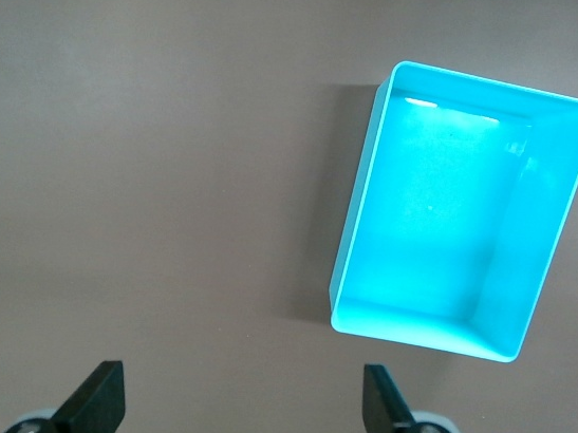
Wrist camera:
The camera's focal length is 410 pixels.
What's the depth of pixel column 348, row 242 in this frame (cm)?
Roughly 51.3cm.
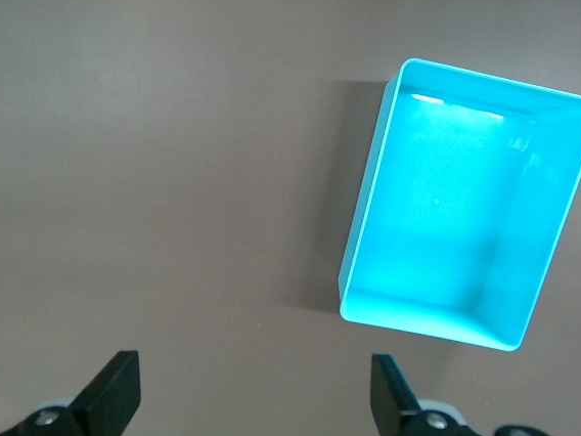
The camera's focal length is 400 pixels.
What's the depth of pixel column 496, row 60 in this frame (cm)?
Roughly 53.8cm.
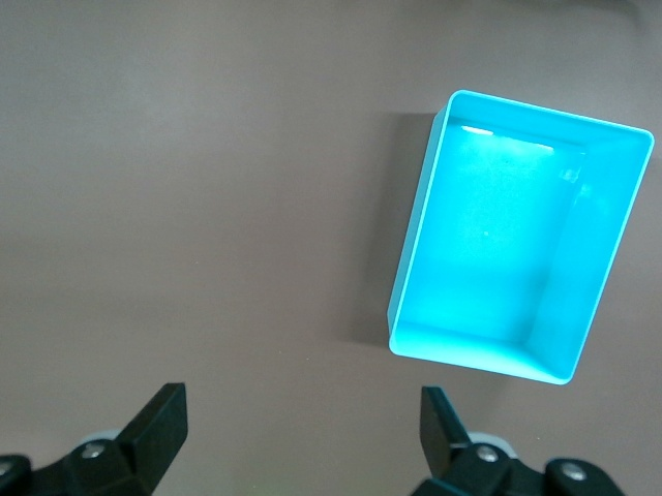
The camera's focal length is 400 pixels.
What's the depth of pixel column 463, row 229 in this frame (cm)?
Roughly 57.1cm.
